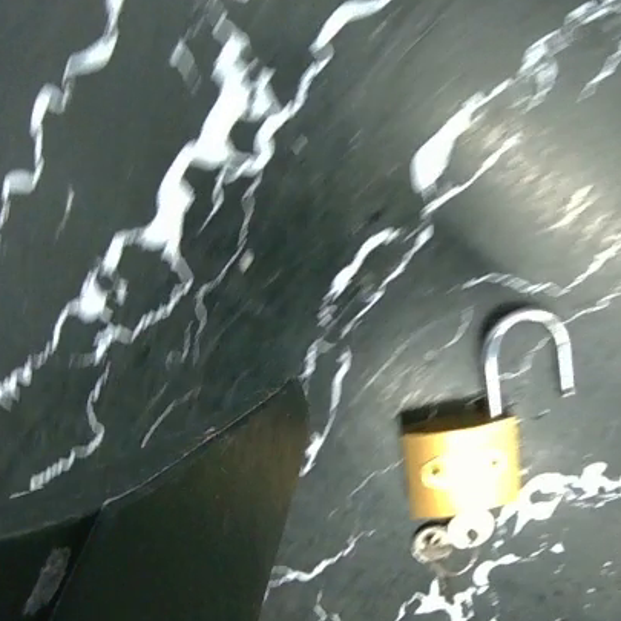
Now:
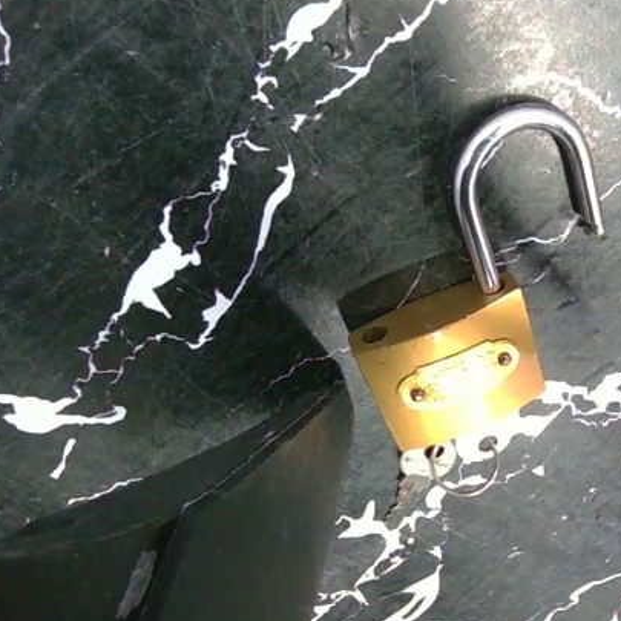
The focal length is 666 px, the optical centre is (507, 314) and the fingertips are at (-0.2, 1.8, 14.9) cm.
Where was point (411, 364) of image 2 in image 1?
[434, 451]
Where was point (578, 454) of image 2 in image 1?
[586, 533]
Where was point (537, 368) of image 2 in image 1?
[529, 467]
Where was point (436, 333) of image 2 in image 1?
[454, 432]
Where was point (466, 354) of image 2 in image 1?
[472, 454]
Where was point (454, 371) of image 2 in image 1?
[460, 467]
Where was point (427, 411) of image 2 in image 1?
[442, 487]
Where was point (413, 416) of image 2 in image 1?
[431, 490]
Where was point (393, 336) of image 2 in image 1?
[425, 431]
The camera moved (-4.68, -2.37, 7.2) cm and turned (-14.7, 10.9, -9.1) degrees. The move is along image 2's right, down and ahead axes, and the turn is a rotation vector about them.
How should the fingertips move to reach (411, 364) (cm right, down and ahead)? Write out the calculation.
Same point in image 1: (434, 451)
Lens distortion: small
With the camera's turn undone = (434, 451) rotated by (14.7, -10.9, 9.1) degrees = (296, 257)
Parallax in x = 296 - 411 = -115 px
Pixels from centre = 296 - 507 = -211 px
Depth = (focal length * move right - pixels from centre * move ahead) / parallax = (666 * (-4.68) - (-211) * 7.2) / (-115) = (-3116.88 - (-1519.2)) / (-115) = -1597.68 / (-115) = 13.9 cm
Right of the camera = (x - centre x) * depth / focal length = (411 - 507) * 13.9 / 666 = -2.0 cm
Down from the camera = (y - centre y) * depth / focal length = (364 - 314) * 13.9 / 666 = 1.0 cm
From the fingertips = (right, down, depth) - fingertips = (-2.0, 1.0, 13.9) - (-0.2, 1.8, 14.9) = (-1.8, -0.8, -1.0) cm
Would the fingertips close on that exact spot? maybe
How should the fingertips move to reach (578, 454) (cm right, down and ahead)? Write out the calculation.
Same point in image 1: (586, 533)
Lens distortion: small
With the camera's turn undone = (586, 533) rotated by (14.7, -10.9, 9.1) degrees = (437, 354)
Parallax in x = 437 - 578 = -141 px
Pixels from centre = 437 - 507 = -70 px
Depth = (focal length * move right - pixels from centre * move ahead) / parallax = (666 * (-4.68) - (-70) * 7.2) / (-141) = (-3116.88 - (-504)) / (-141) = -2612.88 / (-141) = 18.5 cm
Right of the camera = (x - centre x) * depth / focal length = (578 - 507) * 18.5 / 666 = 2.0 cm
Down from the camera = (y - centre y) * depth / focal length = (454 - 314) * 18.5 / 666 = 3.9 cm
From the fingertips = (right, down, depth) - fingertips = (2.0, 3.9, 18.5) - (-0.2, 1.8, 14.9) = (2.2, 2.1, 3.6) cm
Would the fingertips close on that exact spot? no
